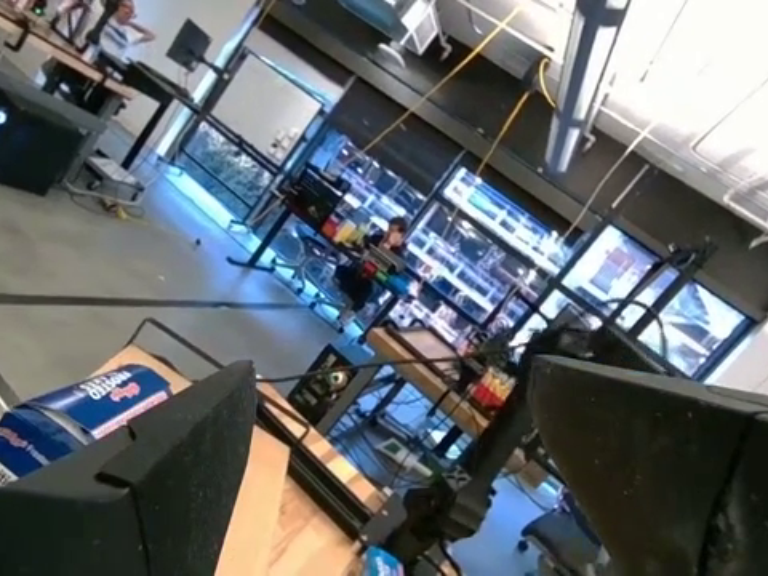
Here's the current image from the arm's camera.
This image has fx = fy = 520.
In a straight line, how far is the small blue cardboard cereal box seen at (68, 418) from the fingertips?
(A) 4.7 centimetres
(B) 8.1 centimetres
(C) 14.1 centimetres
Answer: (C) 14.1 centimetres
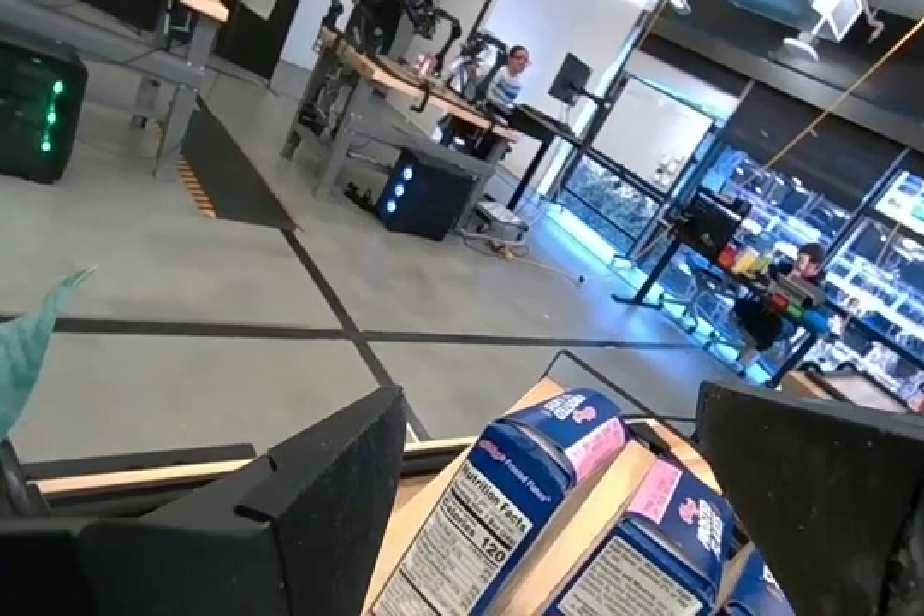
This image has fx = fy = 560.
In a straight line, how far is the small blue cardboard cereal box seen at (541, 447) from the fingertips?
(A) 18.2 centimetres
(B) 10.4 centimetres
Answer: (B) 10.4 centimetres
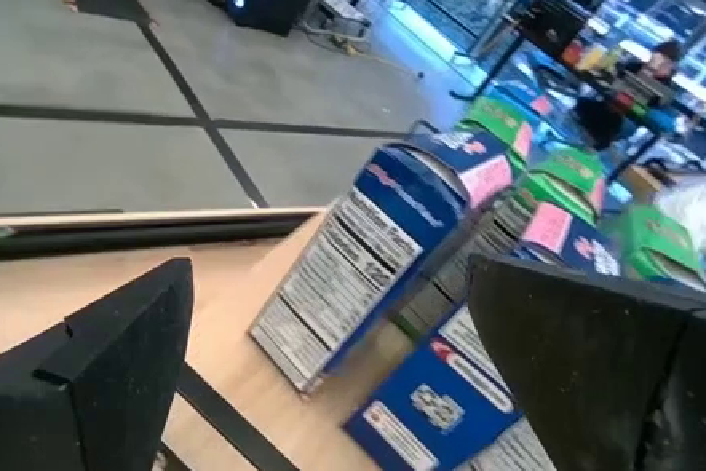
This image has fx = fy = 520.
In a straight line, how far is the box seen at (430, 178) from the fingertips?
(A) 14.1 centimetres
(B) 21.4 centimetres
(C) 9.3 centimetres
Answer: (C) 9.3 centimetres
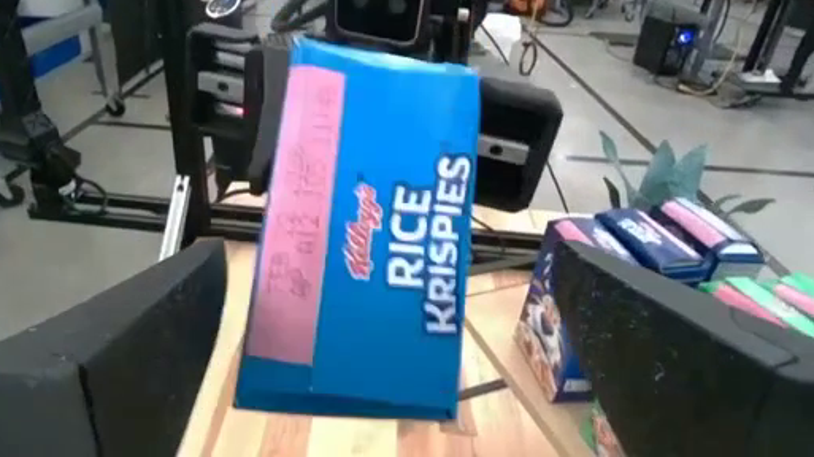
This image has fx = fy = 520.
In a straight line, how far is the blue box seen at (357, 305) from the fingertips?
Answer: 1.4 centimetres
